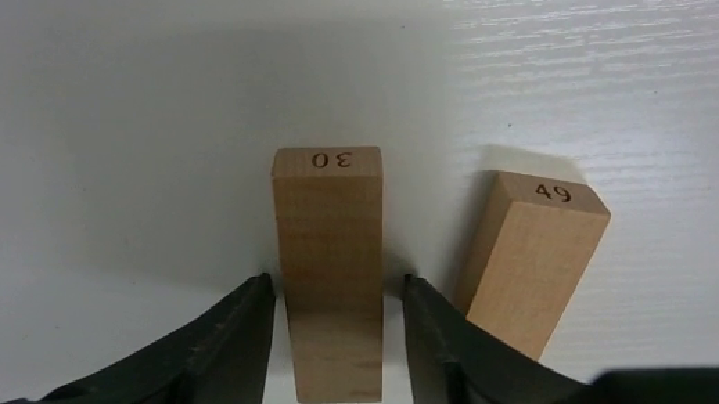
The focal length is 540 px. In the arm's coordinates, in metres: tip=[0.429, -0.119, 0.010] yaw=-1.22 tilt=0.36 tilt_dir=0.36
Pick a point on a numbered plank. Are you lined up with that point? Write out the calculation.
Numbered plank: at (540, 228)
Spot straight below the gripper: (335, 286)
Offset right in the picture ≈ 0.049 m
Offset up in the picture ≈ 0.026 m
Picture right, in the arm's axes = (cos(yaw), sin(yaw)) = (cos(-1.22), sin(-1.22)) = (0.344, -0.939)
Picture up, in the arm's axes = (-sin(yaw), cos(yaw)) = (0.939, 0.344)
Move = offset right * picture right + offset up * picture up = 0.049 * (0.344, -0.939) + 0.026 * (0.939, 0.344) = (0.041, -0.037) m
New position = tip + move = (0.429, -0.119) + (0.041, -0.037) = (0.470, -0.156) m
Length of the move = sqrt(0.041^2 + (-0.037)^2) = 0.055 m
Lined up (within 0.02 m)? 0.055 >= 0.02, so no
